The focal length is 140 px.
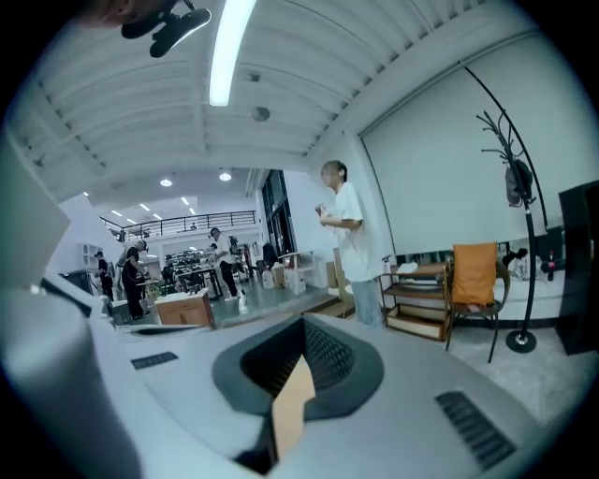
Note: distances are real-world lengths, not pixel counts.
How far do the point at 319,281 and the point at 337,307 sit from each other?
0.690 meters

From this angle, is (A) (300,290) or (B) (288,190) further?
(B) (288,190)

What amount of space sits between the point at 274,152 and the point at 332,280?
102.77 inches

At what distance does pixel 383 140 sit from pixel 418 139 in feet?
1.650

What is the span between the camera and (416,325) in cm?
104.3

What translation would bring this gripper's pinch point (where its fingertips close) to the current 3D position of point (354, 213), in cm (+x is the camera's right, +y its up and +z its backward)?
(32.4, 23.4, -71.8)

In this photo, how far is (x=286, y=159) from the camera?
2460mm

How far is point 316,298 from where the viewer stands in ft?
7.693

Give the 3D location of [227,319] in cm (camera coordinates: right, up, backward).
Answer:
(-108.5, -110.9, -177.3)

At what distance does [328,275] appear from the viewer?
2.612m

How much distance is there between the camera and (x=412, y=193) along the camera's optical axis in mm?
1376

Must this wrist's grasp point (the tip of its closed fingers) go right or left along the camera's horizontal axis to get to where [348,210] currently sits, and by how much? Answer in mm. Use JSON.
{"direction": "right", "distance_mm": 298}

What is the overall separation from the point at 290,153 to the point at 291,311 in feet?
9.326

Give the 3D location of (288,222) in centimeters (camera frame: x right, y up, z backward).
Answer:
(-46.6, 72.2, -475.6)

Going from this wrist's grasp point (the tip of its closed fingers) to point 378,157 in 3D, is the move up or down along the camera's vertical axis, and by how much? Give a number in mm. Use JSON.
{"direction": "up", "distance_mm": 1253}

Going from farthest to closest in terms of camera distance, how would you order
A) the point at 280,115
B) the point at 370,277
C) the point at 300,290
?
the point at 300,290 → the point at 280,115 → the point at 370,277

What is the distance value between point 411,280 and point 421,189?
1.117m

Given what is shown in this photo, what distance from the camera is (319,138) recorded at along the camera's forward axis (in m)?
2.160

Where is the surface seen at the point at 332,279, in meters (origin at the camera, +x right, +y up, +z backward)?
(0.561, -0.666, -2.540)

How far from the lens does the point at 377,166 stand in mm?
1701

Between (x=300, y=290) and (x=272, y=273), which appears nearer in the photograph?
(x=300, y=290)

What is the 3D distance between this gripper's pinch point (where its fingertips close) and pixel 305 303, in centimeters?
230.3

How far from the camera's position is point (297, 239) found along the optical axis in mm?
3724

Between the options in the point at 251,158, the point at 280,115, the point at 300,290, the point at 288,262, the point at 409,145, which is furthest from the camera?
the point at 288,262

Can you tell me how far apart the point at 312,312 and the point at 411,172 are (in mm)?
2317

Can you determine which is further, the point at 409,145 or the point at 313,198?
the point at 313,198

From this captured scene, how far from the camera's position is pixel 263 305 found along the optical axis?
2241 mm
